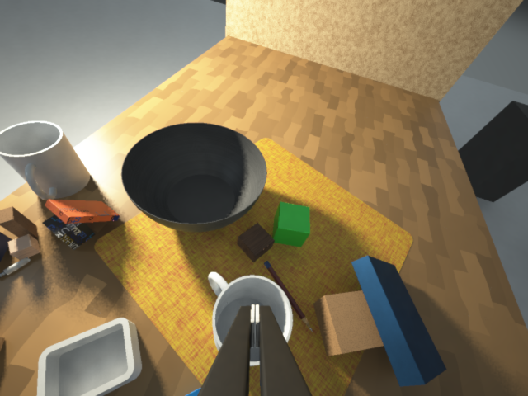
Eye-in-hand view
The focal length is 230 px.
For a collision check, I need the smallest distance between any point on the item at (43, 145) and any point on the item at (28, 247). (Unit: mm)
57 mm

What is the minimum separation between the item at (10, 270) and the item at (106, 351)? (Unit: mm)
146 mm

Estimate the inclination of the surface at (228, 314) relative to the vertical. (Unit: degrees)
90 deg

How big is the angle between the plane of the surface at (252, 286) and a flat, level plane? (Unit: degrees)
90 deg

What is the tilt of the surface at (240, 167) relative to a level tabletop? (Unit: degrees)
56 deg

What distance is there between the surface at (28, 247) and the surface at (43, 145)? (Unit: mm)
195 mm

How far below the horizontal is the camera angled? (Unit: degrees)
52 deg

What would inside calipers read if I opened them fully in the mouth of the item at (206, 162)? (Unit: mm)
235 mm

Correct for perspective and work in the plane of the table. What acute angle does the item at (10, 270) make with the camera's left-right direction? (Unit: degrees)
52 deg

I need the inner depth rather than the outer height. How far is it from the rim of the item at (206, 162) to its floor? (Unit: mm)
97 mm

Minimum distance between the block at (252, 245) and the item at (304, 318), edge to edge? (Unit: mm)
13 mm

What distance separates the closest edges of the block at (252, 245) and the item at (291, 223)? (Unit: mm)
7 mm

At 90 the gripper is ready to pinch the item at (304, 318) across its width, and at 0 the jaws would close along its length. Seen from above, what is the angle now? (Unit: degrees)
56 deg

